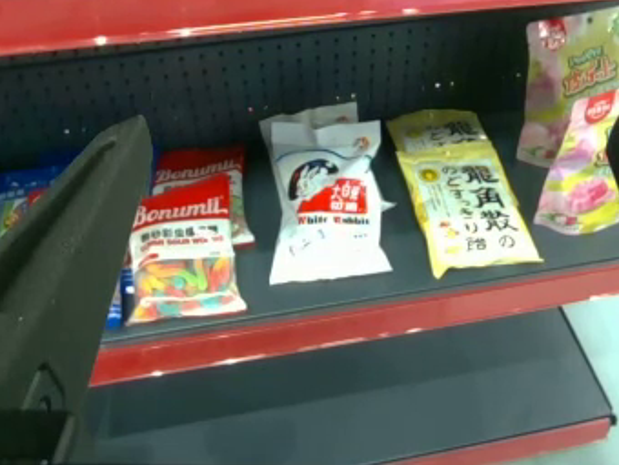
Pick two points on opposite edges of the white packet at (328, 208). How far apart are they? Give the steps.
Physical span ≈ 19.8 cm
Opposite edges: (327, 127), (330, 278)
Apparent span = √((330 − 327)² + (278 − 127)²) = 151 px
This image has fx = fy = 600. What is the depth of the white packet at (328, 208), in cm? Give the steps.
Depth = focal length × physical span / apparent span = 600 × 19.8 / 151 = 78.7 cm
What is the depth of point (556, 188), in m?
0.724
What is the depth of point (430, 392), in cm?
107.4
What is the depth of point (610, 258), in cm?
76.1
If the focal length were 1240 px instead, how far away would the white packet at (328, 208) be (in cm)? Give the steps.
Depth = focal length × physical span / apparent span = 1240 × 19.8 / 151 = 162.6 cm
